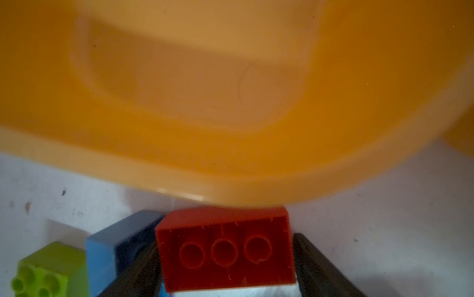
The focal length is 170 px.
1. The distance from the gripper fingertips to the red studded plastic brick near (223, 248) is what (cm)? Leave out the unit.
1.6
